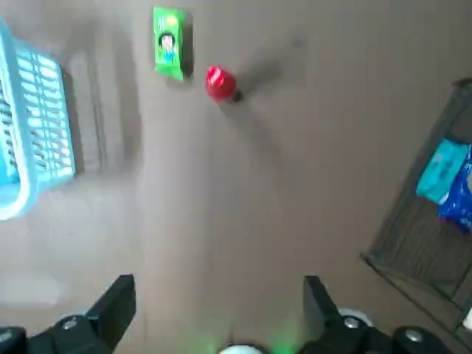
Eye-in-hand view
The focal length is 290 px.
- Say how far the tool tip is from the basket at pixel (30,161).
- Measured at the fingertips, my distance to the basket at pixel (30,161) is 43.0 centimeters.
